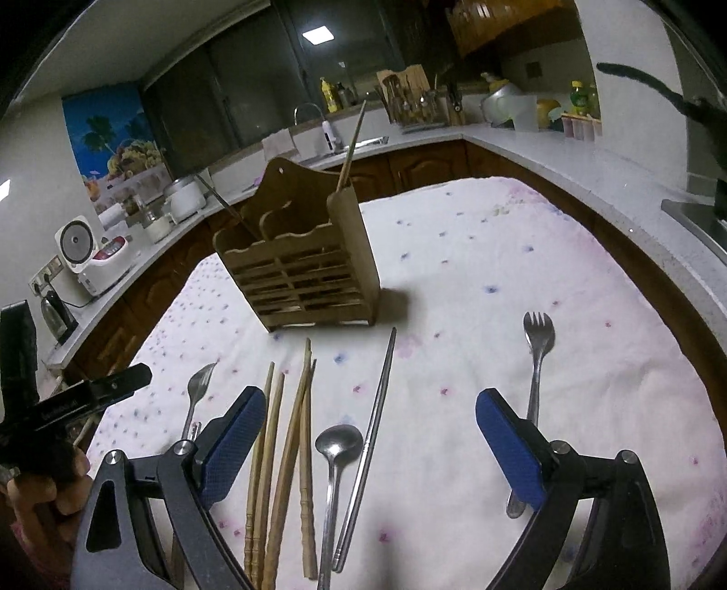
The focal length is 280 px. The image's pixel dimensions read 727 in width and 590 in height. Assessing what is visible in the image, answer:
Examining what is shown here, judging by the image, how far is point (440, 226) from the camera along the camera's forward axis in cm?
42.5

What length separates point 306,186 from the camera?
0.887ft

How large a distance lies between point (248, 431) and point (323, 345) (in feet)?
0.66

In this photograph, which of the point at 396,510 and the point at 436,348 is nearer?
the point at 396,510

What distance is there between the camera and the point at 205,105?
1465 mm

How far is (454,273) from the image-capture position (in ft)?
1.05

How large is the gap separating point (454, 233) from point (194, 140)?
2369 mm

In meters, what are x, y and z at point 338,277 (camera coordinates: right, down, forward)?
(-0.029, -0.033, 0.270)

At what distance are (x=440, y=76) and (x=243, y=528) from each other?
1.82m

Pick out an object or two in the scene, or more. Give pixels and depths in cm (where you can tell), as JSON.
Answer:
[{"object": "wooden utensil holder", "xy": [302, 268], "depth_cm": 26.8}, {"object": "metal chopstick", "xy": [373, 436], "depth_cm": 19.8}, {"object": "spork", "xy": [536, 363], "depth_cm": 19.8}, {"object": "spoon", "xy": [336, 468], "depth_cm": 18.3}, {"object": "white kitchen counter", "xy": [591, 168]}]

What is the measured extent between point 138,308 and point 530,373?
52.05 inches

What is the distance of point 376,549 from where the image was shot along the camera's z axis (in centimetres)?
12.9

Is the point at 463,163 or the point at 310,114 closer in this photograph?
the point at 463,163

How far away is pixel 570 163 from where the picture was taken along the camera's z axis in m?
0.41

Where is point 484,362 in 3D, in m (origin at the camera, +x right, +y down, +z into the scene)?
(0.096, 0.042, 0.218)

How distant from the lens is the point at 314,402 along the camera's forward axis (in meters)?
0.24

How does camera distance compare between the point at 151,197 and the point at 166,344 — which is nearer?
the point at 166,344

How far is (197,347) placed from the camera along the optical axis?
35.7 centimetres
